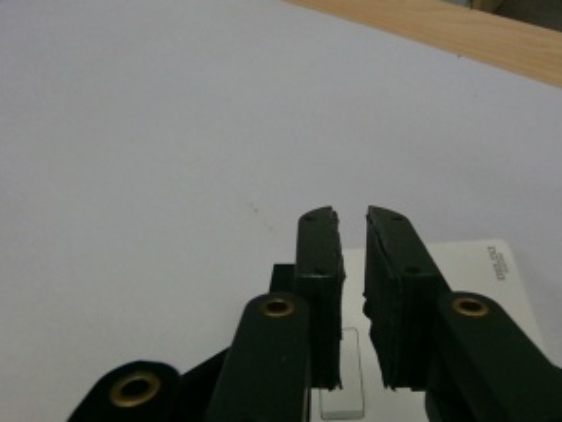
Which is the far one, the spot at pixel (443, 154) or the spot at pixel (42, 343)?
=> the spot at pixel (443, 154)
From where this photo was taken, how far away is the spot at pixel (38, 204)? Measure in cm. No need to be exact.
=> around 24 cm
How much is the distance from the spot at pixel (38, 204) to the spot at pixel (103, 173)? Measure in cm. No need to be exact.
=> around 4 cm
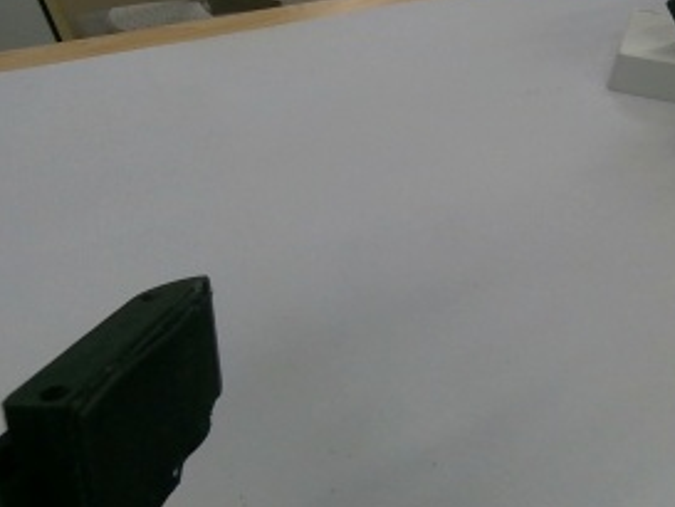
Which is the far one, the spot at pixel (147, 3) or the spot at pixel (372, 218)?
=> the spot at pixel (147, 3)
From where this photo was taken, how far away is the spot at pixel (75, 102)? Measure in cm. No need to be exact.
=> around 35 cm
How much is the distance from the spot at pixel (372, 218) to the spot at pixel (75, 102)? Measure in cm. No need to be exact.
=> around 21 cm
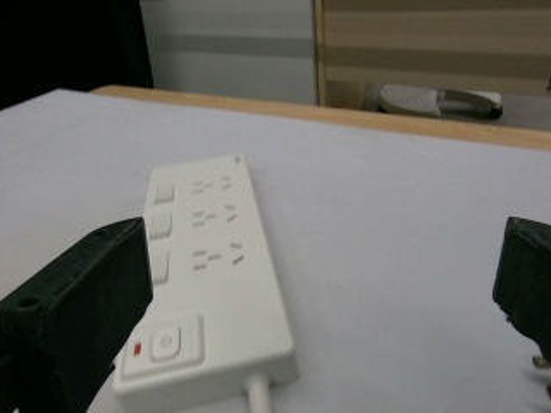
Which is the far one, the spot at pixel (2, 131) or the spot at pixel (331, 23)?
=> the spot at pixel (331, 23)
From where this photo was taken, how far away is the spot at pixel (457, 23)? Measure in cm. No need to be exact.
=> around 124 cm
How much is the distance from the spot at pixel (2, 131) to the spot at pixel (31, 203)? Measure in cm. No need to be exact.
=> around 25 cm
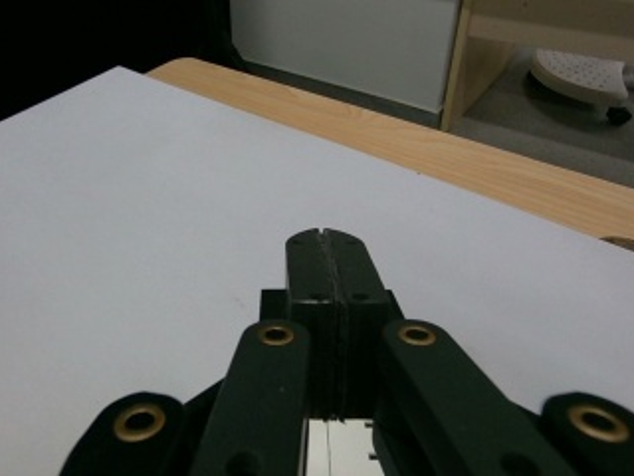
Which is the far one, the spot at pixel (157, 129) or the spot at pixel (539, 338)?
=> the spot at pixel (157, 129)
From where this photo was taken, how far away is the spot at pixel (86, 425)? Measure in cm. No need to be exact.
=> around 21 cm
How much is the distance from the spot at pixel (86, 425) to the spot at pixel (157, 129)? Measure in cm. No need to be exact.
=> around 29 cm
